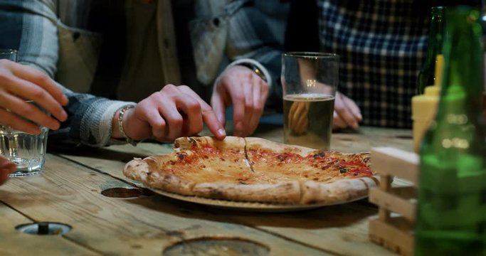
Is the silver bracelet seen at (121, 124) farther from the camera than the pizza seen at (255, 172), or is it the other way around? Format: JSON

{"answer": "silver bracelet"}

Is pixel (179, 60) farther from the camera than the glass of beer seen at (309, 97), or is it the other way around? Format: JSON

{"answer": "pixel (179, 60)"}

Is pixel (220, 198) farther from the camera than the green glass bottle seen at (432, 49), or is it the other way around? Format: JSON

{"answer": "green glass bottle seen at (432, 49)"}

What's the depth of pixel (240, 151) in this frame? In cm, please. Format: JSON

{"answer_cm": 141.2}

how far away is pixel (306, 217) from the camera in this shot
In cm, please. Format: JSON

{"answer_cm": 119.6}

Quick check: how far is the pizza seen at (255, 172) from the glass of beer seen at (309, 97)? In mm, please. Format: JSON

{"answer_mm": 242}

